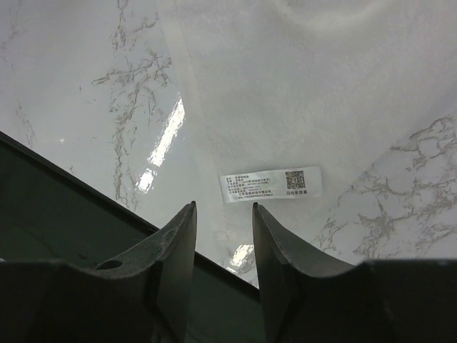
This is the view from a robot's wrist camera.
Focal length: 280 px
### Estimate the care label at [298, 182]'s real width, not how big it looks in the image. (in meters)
0.025 meters.

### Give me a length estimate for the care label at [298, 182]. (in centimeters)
8.8 centimeters.

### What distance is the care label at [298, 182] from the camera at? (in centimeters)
24.6 centimeters.

